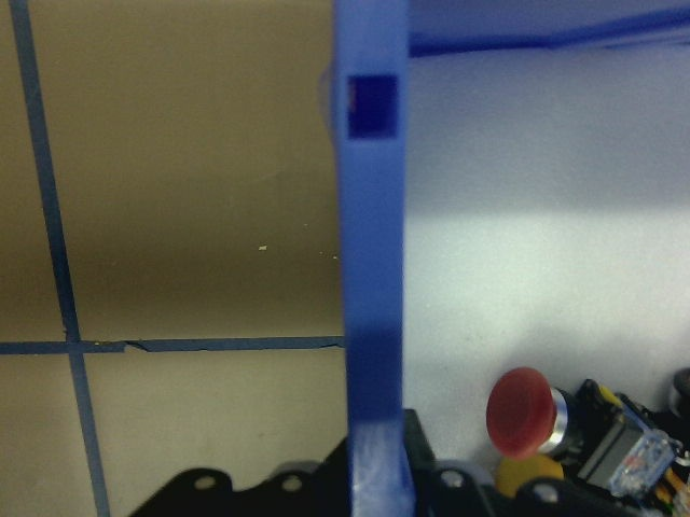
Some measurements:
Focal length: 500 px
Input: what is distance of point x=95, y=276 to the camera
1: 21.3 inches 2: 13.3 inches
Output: 2
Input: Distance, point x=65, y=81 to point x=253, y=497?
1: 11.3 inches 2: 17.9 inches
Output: 1
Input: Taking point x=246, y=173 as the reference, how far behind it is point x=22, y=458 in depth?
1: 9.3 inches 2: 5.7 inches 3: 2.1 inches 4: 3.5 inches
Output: 3
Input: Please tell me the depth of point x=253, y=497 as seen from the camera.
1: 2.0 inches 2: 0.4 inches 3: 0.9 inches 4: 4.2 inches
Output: 4
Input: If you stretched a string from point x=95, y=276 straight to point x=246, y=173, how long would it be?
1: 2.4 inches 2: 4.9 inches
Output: 2
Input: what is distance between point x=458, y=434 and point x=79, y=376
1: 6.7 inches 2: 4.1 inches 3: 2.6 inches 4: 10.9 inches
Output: 4
